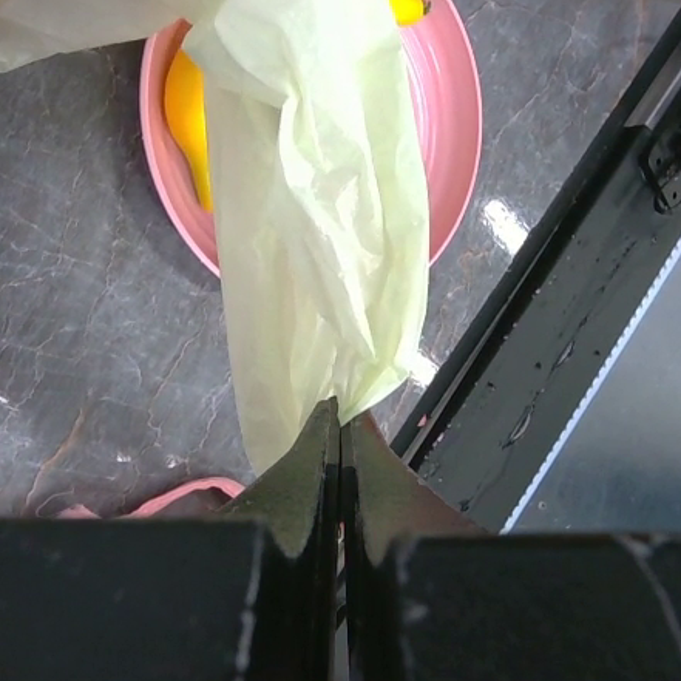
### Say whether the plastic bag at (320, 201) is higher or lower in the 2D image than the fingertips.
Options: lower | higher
higher

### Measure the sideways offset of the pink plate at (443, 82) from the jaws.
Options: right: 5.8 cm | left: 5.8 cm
right: 5.8 cm

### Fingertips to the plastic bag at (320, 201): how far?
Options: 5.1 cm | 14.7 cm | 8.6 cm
5.1 cm

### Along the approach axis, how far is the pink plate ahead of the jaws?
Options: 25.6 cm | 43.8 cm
25.6 cm

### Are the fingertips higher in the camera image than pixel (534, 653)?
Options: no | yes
yes

